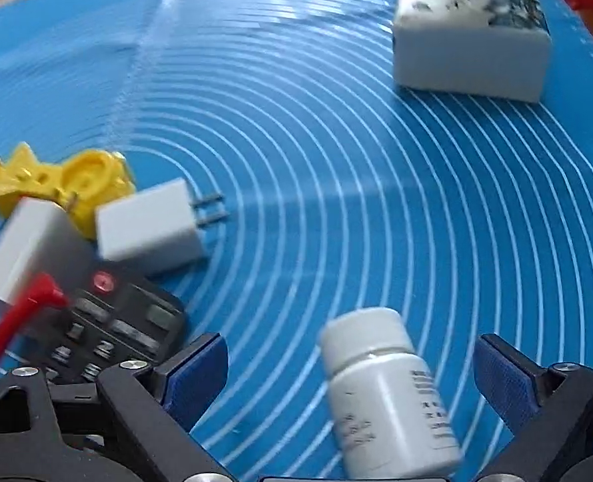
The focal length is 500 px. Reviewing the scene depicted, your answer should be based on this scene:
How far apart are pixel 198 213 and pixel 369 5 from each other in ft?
0.714

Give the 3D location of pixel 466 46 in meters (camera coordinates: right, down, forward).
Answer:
(0.090, -0.106, 0.244)

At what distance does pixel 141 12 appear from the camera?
37.6 cm

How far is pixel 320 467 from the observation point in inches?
6.58

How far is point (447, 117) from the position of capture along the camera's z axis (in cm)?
26.2

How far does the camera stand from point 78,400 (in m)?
0.088

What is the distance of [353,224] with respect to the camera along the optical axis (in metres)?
0.228

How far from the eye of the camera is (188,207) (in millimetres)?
216

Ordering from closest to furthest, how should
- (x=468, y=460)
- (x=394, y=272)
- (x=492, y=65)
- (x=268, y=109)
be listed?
1. (x=468, y=460)
2. (x=394, y=272)
3. (x=492, y=65)
4. (x=268, y=109)

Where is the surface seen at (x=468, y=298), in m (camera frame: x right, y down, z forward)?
(0.071, 0.024, 0.199)

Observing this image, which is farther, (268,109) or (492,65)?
(268,109)

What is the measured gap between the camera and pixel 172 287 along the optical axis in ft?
0.719

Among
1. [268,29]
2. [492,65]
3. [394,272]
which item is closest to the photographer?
[394,272]

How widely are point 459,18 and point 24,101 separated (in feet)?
1.005

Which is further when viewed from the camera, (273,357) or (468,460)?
(273,357)

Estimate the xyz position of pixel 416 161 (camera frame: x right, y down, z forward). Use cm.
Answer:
(6.0, -4.0, 24.6)

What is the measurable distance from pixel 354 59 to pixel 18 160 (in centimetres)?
21.5

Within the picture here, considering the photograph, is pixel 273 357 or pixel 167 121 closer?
pixel 273 357

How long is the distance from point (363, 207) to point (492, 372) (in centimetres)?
12.7

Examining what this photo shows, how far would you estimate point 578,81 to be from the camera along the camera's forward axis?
0.275 m

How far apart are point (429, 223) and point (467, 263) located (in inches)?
1.05

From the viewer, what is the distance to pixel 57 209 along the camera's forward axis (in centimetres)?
19.9

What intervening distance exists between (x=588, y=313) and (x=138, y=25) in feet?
1.224
